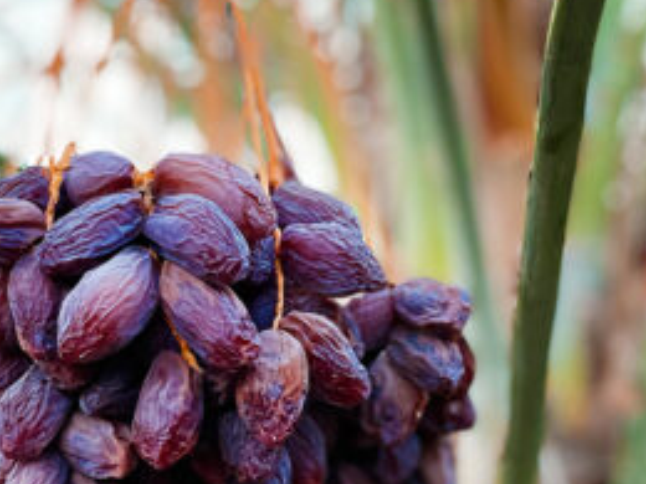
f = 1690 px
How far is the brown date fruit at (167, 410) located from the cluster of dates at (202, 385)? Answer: around 23 millimetres
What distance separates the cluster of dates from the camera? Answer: around 552 millimetres
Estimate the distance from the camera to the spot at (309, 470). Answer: around 586 millimetres
